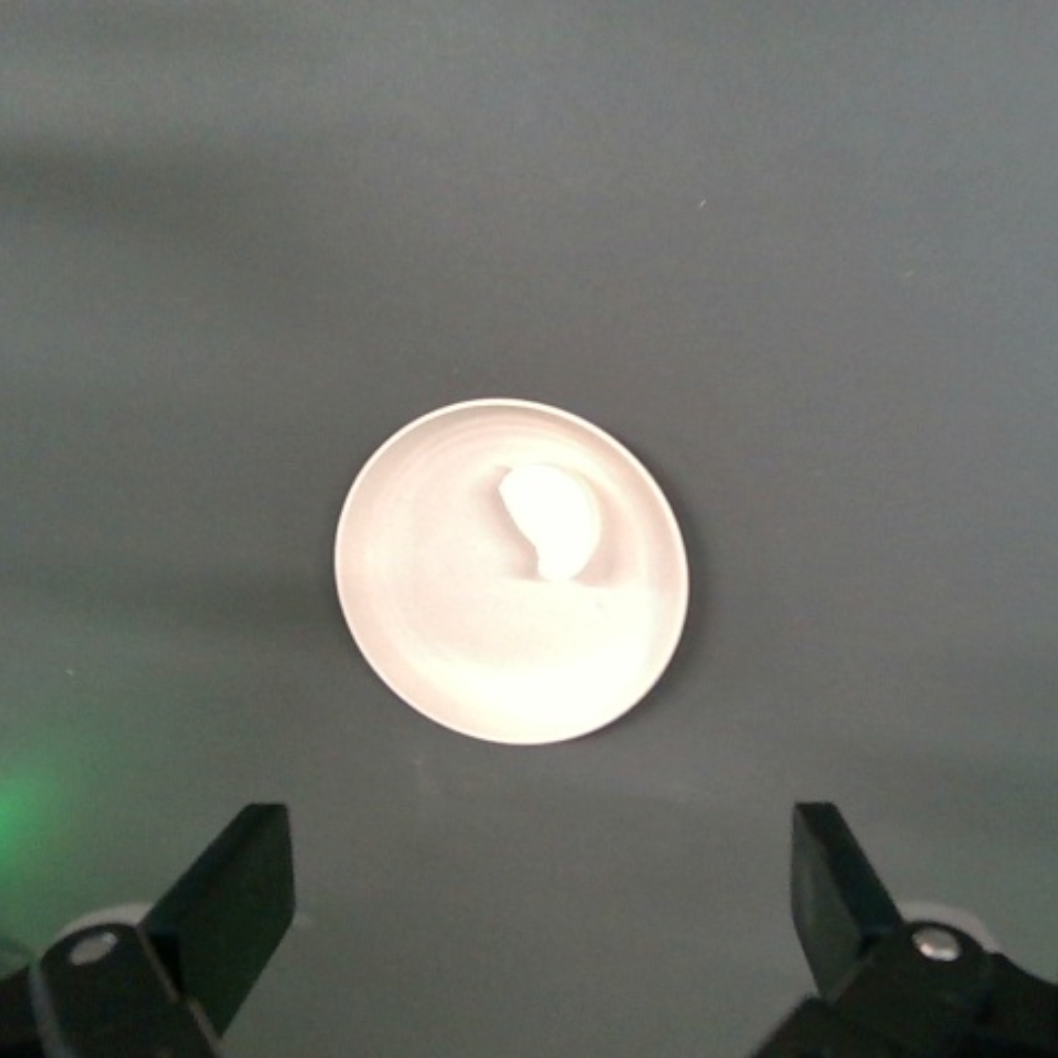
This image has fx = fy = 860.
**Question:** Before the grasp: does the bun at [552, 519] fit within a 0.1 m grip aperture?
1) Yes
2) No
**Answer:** 1)

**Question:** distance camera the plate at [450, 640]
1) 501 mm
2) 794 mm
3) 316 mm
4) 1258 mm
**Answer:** 1)

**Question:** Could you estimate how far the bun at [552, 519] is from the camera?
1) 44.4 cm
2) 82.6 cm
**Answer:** 1)

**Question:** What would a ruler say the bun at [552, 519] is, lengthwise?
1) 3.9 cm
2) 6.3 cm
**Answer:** 2)

